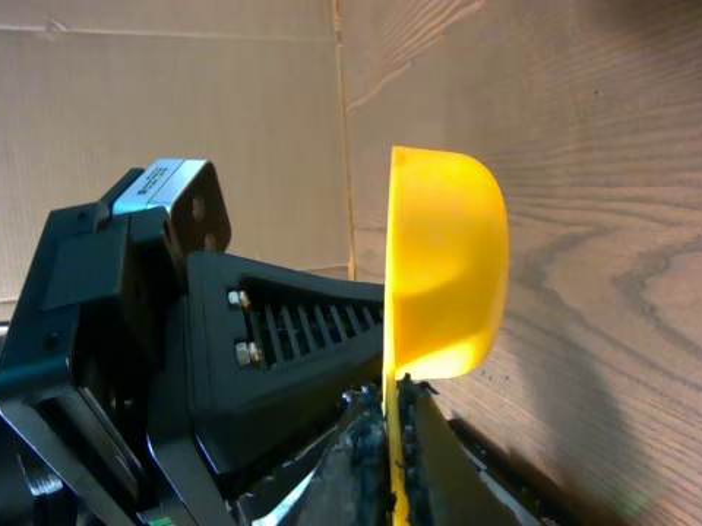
Q: Compute the distance along the gripper's forward axis from the finger tips to the yellow scoop. I need it in centimetres.
A: 2.6 centimetres
Q: What's the sideways correction so the jaws line up with the yellow scoop in centimetres?
A: 1.6 centimetres to the right
Q: From the camera's perspective on the wrist, up or down to point at the yellow scoop?
A: up
